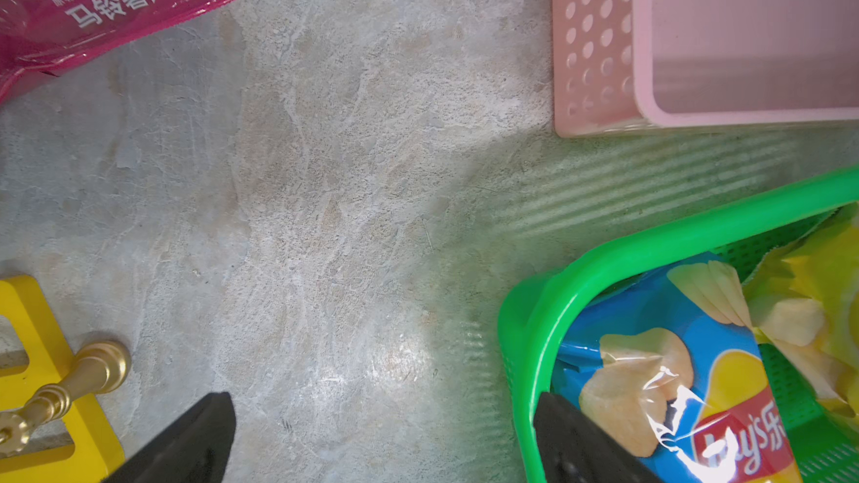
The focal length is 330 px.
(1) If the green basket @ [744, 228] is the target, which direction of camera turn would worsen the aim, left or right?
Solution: left
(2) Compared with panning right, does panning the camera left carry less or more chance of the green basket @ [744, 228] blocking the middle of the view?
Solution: less
